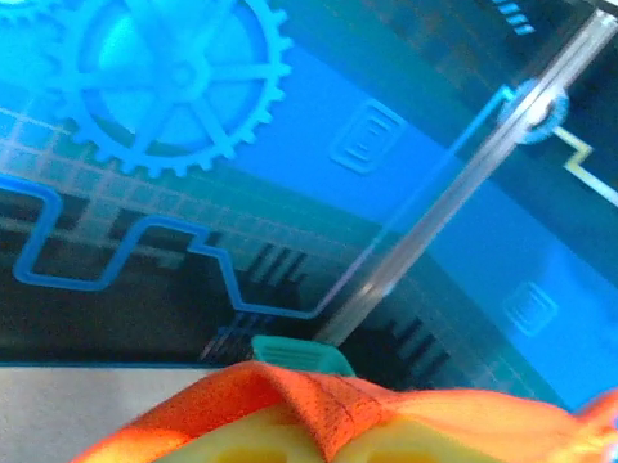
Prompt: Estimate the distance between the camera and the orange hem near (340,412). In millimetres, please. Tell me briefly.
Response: Roughly 79 millimeters from the viewpoint.

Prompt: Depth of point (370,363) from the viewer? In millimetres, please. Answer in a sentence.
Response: It's 1066 millimeters away.

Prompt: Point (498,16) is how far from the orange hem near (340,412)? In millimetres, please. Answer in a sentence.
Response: That's roughly 823 millimeters.

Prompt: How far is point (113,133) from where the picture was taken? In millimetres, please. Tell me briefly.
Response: 598 millimeters from the camera.

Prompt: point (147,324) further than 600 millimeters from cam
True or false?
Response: True

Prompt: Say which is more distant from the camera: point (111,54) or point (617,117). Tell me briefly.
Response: Point (617,117).

